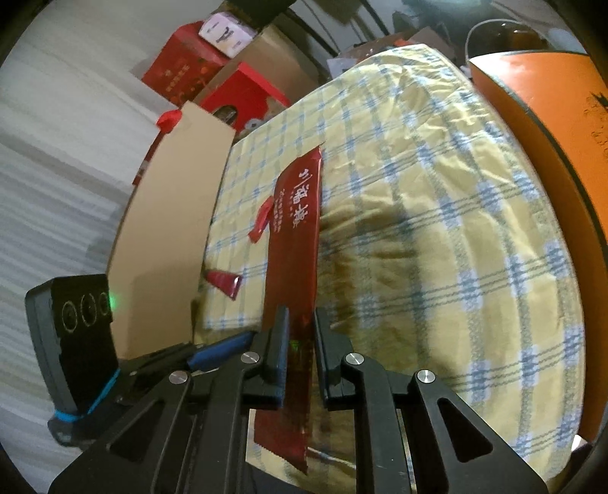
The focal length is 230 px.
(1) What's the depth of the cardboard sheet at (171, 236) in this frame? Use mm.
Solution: The depth at the cardboard sheet at (171, 236) is 250mm.
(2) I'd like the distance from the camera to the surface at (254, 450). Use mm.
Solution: The surface at (254, 450) is at a depth of 133mm.
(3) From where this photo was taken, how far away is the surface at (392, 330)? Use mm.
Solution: The picture puts the surface at (392, 330) at a depth of 116mm.
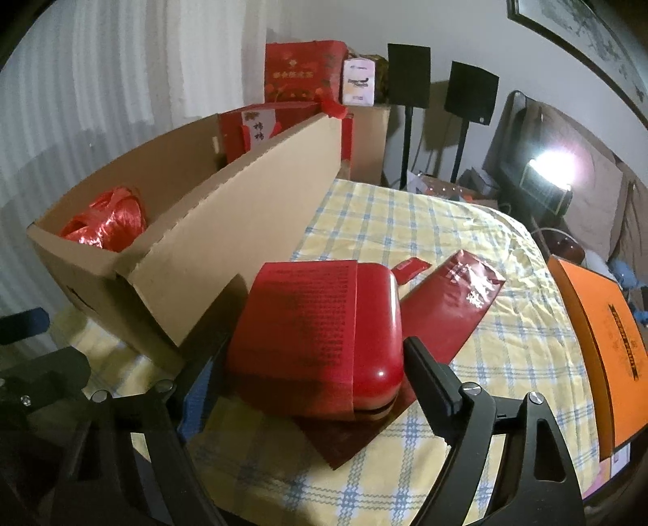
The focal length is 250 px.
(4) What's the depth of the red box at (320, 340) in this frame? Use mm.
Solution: The depth at the red box at (320, 340) is 98mm.
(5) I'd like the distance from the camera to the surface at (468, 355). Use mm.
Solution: The surface at (468, 355) is at a depth of 160mm.
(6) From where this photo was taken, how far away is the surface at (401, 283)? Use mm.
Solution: The picture puts the surface at (401, 283) at a depth of 213mm.
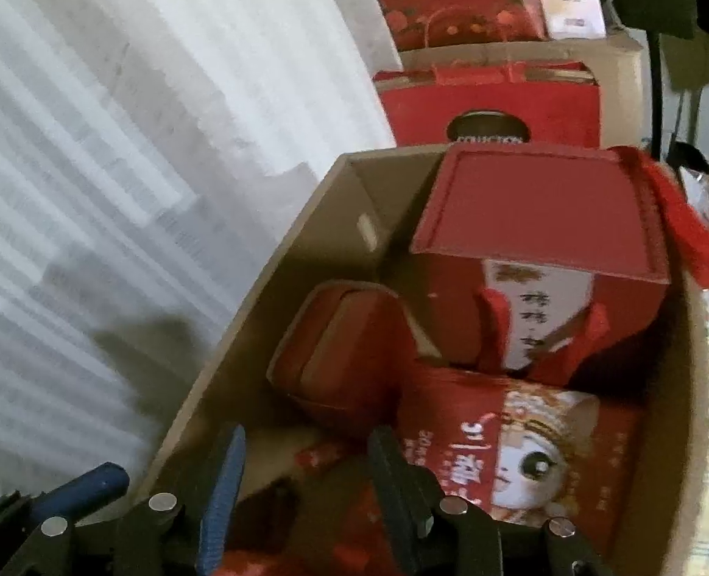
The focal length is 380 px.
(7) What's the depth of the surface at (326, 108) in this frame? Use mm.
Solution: The depth at the surface at (326, 108) is 330mm.
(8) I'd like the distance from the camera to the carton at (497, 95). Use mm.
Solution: The carton at (497, 95) is at a depth of 412mm.
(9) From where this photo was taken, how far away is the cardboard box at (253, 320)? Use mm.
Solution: The picture puts the cardboard box at (253, 320) at a depth of 209mm.
